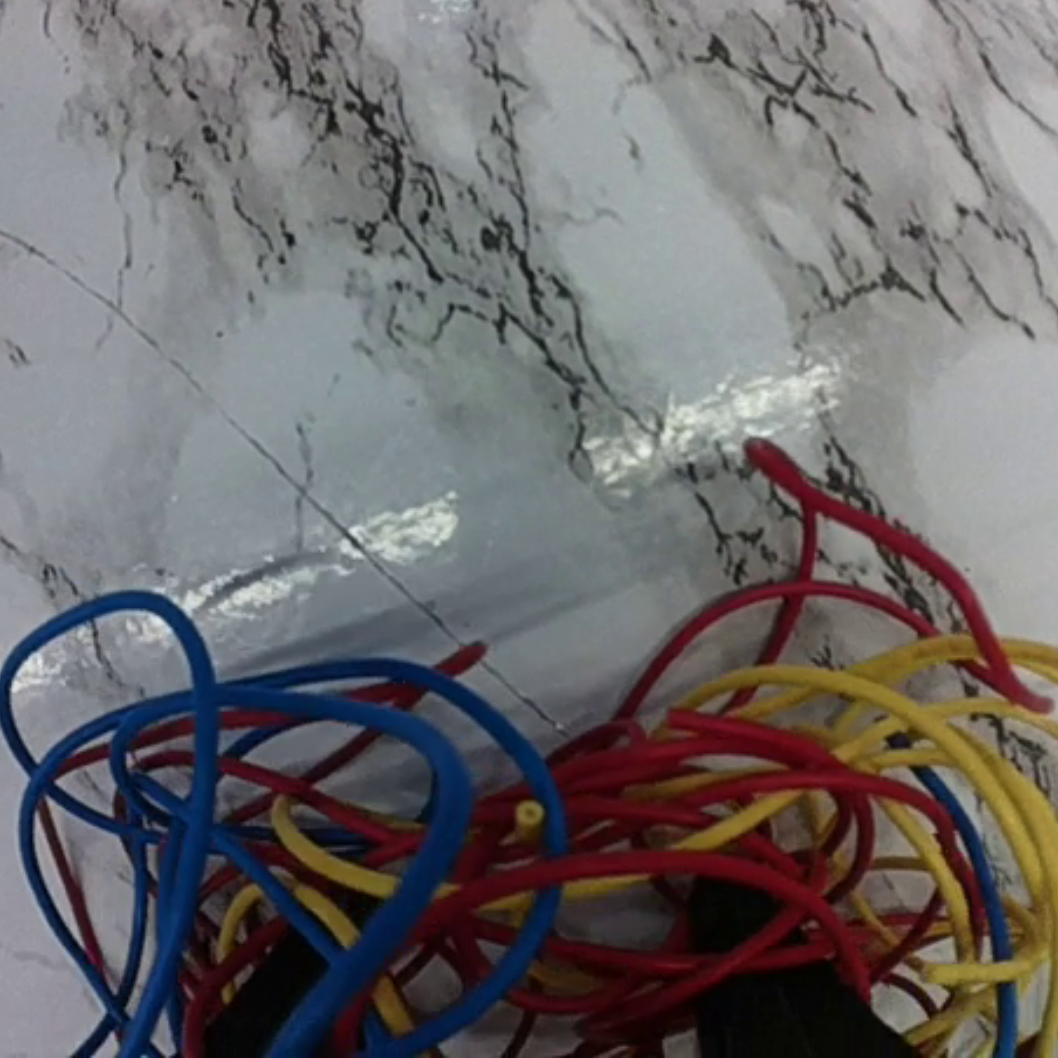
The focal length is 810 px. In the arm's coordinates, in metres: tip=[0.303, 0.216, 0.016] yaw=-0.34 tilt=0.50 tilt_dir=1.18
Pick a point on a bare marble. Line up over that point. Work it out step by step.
Bare marble: pixel (347, 291)
Going straight down, the gripper lands at: (541, 887)
Error right in the picture ≈ -0.024 m
Error up in the picture ≈ 0.079 m
Picture right, in the arm's axes = (cos(yaw), sin(yaw)) = (cos(-0.34), sin(-0.34)) = (0.943, -0.333)
Picture up, in the arm's axes = (-sin(yaw), cos(yaw)) = (0.333, 0.943)
Move = error right · picture right + error up · picture up = -0.024 · (0.943, -0.333) + 0.079 · (0.333, 0.943) = (0.004, 0.082) m
Goal = tip + move = (0.303, 0.216) + (0.004, 0.082) = (0.307, 0.298) m
Distance to move = √(0.004² + 0.082²) = 0.082 m
Already lined up (within 0.02 m)? 0.082 ≥ 0.02, so no
